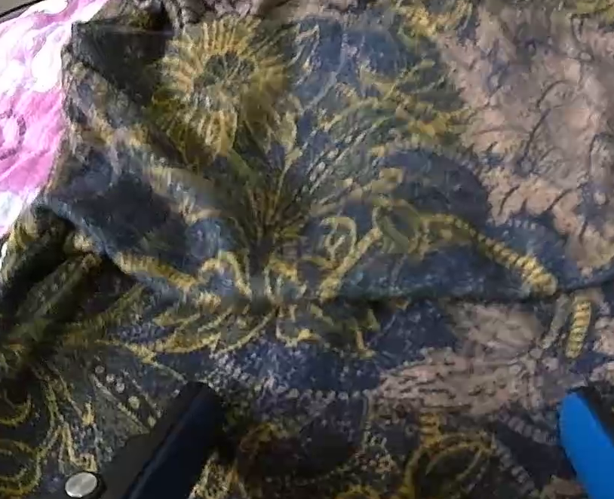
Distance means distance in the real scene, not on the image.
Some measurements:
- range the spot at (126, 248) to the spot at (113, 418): 5 cm
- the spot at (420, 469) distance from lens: 10 cm
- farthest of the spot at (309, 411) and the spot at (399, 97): the spot at (399, 97)
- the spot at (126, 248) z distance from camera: 13 cm
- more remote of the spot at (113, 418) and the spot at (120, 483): the spot at (113, 418)
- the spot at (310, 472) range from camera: 10 cm
